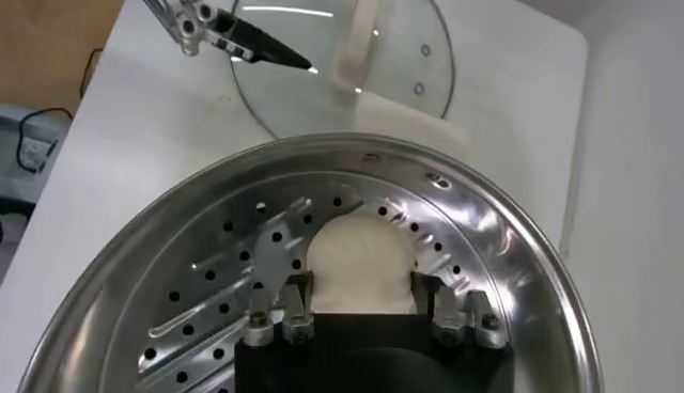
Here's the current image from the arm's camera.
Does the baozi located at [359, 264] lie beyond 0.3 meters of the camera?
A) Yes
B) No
B)
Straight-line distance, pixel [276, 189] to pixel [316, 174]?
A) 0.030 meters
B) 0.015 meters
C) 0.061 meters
A)
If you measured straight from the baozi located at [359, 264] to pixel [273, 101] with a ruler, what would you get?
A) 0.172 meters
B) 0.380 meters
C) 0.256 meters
C)
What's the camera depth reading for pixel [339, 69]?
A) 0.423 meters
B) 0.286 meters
A)
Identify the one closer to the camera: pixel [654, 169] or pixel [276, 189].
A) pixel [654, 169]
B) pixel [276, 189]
B)
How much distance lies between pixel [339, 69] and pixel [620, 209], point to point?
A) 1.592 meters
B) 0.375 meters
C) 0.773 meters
B)
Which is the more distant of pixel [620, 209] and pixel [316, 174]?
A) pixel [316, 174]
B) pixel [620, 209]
B)
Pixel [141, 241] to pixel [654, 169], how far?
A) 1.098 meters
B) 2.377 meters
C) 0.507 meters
C)
